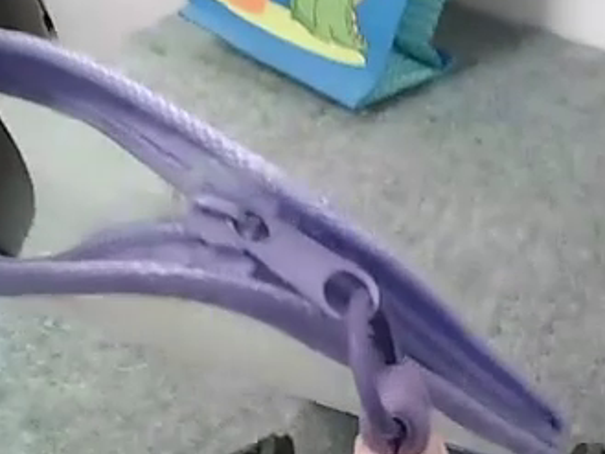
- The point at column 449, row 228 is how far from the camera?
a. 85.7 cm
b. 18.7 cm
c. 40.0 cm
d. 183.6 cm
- c
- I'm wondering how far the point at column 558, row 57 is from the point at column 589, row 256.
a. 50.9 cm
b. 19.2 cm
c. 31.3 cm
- b
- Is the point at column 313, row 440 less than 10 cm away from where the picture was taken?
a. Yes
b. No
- b
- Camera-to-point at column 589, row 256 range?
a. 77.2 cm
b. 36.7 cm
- b
